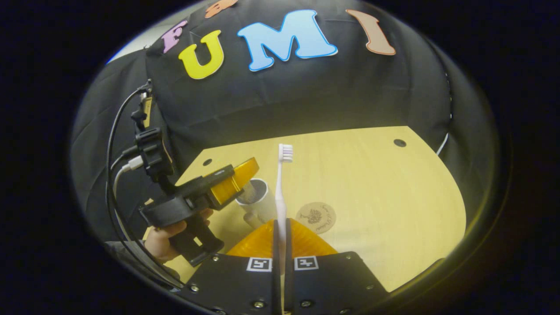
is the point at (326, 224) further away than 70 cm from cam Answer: Nope.
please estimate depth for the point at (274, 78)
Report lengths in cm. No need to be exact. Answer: 48 cm, roughly.
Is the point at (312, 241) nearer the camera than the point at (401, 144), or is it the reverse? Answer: The point at (312, 241), I think.
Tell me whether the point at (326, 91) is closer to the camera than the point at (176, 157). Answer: Yep.
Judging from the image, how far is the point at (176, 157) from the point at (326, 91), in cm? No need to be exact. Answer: Around 108 cm.
